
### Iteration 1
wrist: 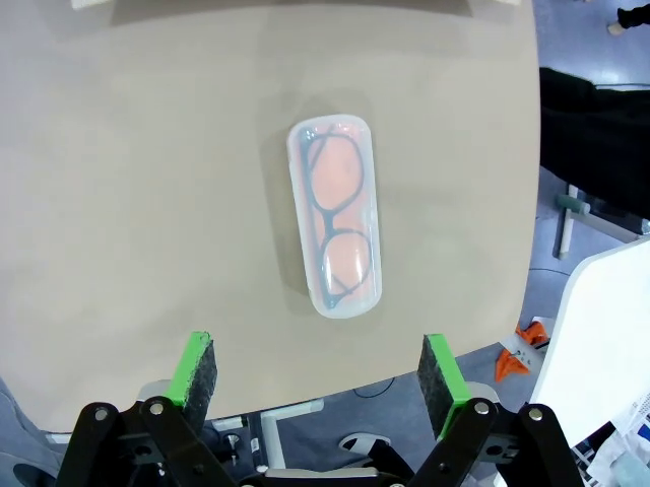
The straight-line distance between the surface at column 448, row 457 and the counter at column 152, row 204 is 10.1 inches.
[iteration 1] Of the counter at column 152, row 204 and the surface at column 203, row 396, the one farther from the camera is the counter at column 152, row 204.
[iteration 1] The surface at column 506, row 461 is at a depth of 3.4 inches.

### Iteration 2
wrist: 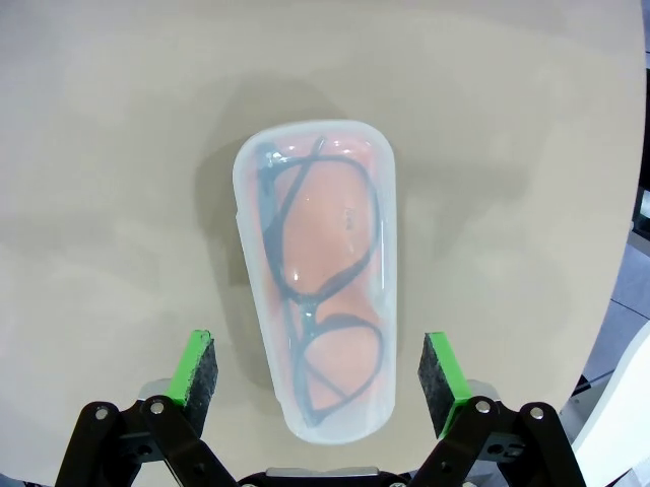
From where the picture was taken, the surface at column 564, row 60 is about 5.8 inches away.

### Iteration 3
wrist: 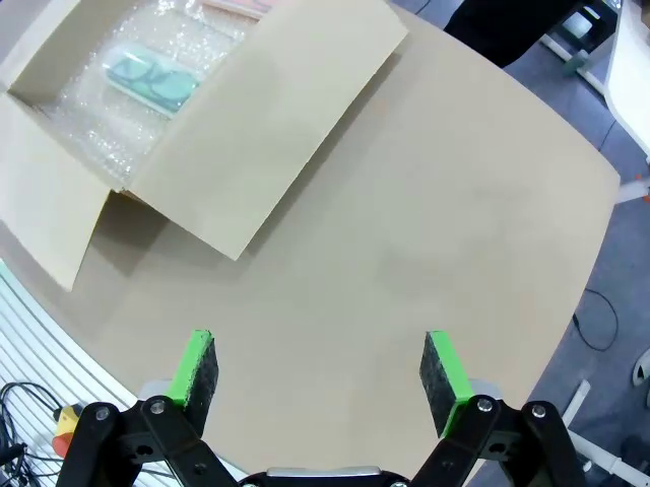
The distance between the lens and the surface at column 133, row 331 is 14.8 inches.

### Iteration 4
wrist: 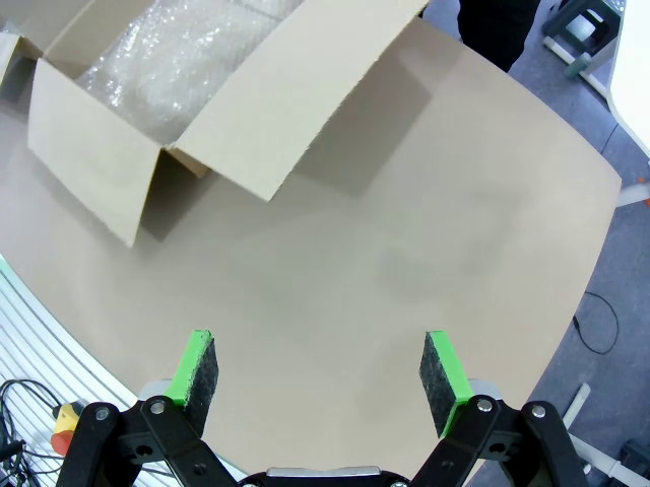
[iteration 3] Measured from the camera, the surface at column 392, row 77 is 16.0 inches away.
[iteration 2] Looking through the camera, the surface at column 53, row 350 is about 6.6 inches away.
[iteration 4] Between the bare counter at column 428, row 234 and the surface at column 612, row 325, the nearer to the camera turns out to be the bare counter at column 428, row 234.
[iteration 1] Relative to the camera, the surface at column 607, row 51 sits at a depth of 47.1 inches.
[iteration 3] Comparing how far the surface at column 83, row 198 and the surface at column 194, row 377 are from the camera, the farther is the surface at column 83, row 198.
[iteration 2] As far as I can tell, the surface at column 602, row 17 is 5.4 inches from the camera.
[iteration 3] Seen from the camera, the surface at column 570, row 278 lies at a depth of 15.5 inches.
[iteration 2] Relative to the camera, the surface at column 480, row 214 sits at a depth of 6.9 inches.
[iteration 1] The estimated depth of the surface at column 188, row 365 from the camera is 4.4 inches.
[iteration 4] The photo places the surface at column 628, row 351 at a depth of 47.2 inches.
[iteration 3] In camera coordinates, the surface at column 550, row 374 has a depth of 46.8 inches.
